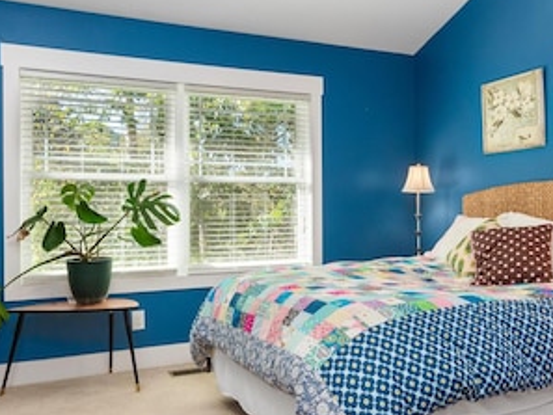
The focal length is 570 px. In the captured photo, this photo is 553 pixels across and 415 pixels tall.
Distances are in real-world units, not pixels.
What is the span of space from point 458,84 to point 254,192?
183 cm

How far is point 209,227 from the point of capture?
4.24 metres

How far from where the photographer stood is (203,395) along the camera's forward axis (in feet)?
11.2

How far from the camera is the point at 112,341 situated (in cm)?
379

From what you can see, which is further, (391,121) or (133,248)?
(391,121)

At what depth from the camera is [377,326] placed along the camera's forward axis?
6.53 ft

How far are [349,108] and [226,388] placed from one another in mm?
2545

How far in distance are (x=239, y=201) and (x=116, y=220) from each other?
0.93 m

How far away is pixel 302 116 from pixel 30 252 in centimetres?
225

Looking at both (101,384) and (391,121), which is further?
(391,121)

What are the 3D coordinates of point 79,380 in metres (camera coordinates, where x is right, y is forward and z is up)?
(-1.29, 3.71, -1.13)

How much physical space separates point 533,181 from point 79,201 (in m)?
2.97

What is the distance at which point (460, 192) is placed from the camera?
177 inches

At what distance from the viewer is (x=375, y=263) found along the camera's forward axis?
3594 millimetres

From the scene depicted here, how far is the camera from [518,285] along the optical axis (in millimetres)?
2843

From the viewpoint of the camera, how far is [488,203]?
413 cm

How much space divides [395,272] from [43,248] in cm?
215

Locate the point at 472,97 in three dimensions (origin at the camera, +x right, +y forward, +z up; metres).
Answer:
(1.49, 4.37, 0.84)

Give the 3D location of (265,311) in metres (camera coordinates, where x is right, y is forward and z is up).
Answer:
(-0.05, 2.54, -0.47)

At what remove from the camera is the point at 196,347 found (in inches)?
128

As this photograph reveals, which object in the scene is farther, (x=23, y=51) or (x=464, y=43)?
(x=464, y=43)
